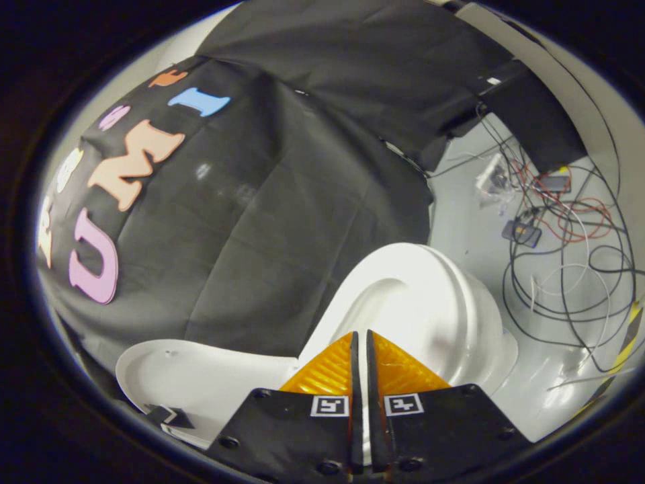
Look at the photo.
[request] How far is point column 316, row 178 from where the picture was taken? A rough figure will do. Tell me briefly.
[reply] 813 mm, roughly.
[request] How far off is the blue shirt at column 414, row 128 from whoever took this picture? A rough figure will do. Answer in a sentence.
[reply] I'd need a view that shows the blue shirt, and this one doesn't.
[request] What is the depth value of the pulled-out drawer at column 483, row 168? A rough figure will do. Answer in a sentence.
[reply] I can't see the pulled-out drawer here.
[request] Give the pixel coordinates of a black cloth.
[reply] column 252, row 222
